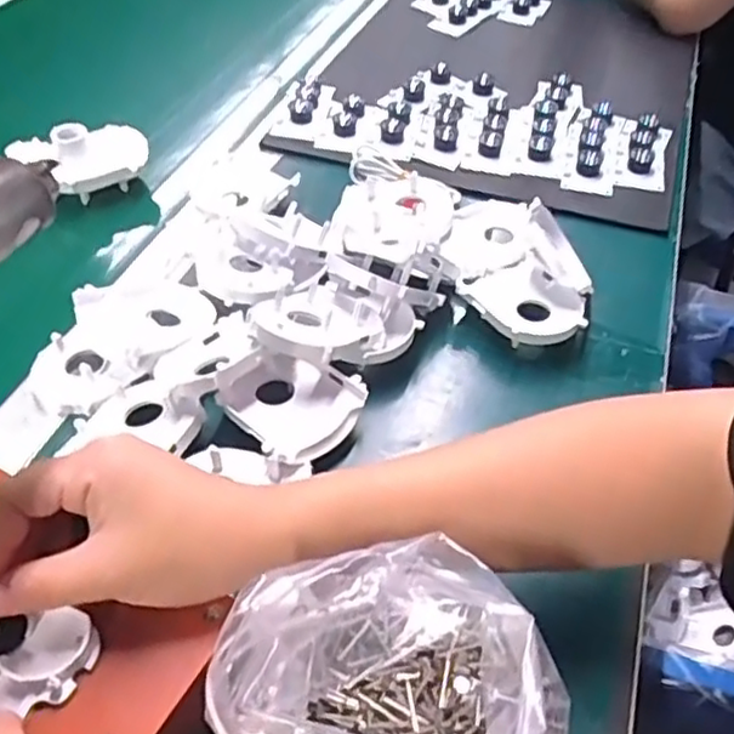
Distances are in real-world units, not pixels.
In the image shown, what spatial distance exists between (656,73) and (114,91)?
2.860 feet

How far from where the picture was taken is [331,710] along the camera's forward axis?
0.282 m

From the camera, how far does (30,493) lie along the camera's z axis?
30.0 cm

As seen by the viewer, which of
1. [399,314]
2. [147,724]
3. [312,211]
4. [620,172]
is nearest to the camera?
[147,724]

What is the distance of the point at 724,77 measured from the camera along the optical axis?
41.47 inches

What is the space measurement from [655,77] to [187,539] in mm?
948

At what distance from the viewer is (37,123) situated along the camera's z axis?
120.6 centimetres

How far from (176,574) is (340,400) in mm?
185

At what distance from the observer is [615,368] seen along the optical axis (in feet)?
1.692

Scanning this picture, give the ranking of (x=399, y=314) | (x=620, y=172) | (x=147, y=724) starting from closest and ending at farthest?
(x=147, y=724), (x=399, y=314), (x=620, y=172)

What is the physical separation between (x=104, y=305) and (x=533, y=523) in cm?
31.6

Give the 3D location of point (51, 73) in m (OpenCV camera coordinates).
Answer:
(-0.488, -0.456, 1.216)

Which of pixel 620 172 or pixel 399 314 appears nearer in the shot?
pixel 399 314

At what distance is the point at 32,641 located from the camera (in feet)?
1.013

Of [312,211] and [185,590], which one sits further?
[312,211]

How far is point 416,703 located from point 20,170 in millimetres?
230

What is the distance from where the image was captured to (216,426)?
0.466 meters

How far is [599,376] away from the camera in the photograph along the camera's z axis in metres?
0.508

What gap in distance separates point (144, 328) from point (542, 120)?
1.353 feet

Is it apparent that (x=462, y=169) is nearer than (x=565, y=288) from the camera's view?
No

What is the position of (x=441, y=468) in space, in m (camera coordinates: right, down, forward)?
(0.032, 0.044, 0.337)

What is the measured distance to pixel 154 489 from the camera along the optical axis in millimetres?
304

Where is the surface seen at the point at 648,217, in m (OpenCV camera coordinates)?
(0.232, -0.123, 0.631)
